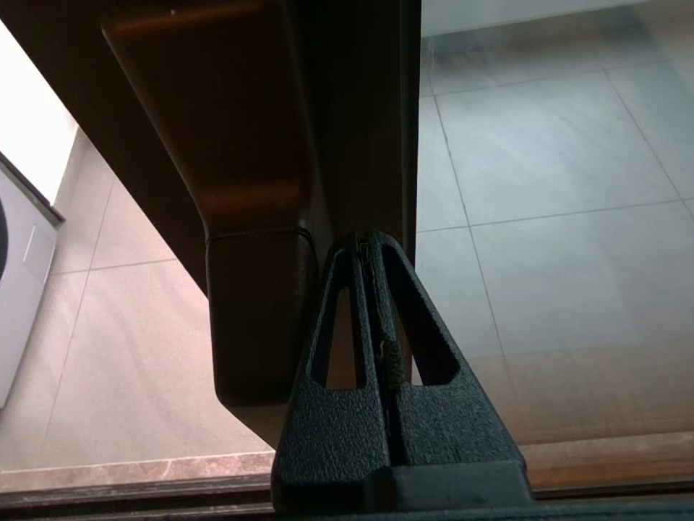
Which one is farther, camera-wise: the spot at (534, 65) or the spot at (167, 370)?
the spot at (534, 65)
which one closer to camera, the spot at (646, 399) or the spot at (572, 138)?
the spot at (646, 399)
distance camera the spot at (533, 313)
approx. 1.25 metres
